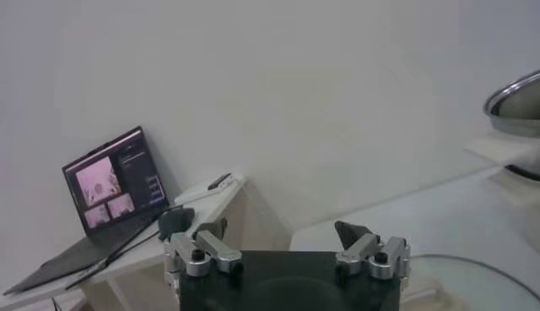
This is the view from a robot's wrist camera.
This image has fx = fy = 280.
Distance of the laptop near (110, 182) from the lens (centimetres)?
86.7
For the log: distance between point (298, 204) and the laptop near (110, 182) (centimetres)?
59.2
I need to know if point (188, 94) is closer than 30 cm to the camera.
no
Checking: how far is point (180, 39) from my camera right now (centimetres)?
72.5
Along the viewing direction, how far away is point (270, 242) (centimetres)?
82.6
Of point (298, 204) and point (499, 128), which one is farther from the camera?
point (298, 204)
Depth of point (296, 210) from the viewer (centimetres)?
77.8
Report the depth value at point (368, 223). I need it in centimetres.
65.7
